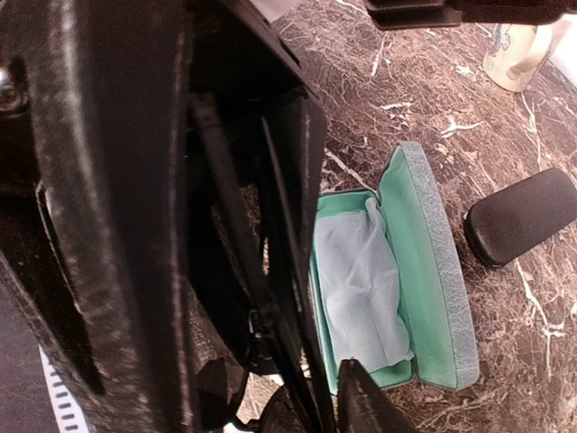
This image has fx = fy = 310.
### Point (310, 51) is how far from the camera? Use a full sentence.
From where the picture was taken, point (310, 51) is about 35.9 centimeters away.

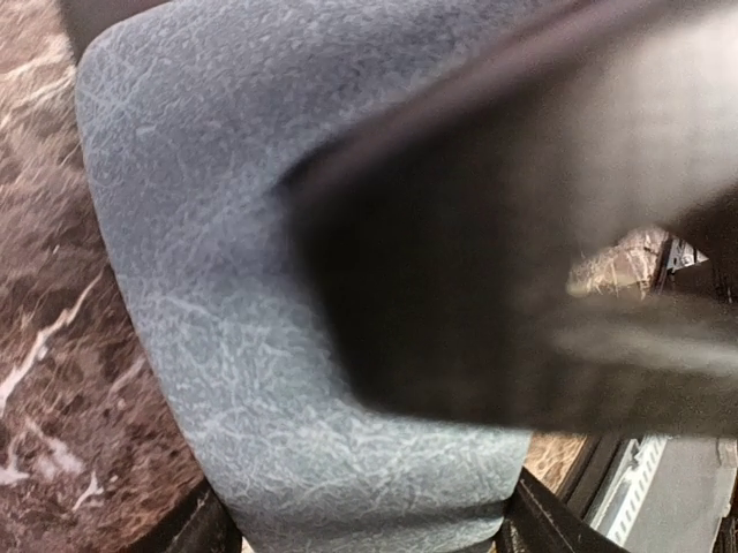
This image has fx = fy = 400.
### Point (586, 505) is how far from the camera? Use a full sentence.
From where the picture was taken, point (586, 505) is about 21.6 centimeters away.

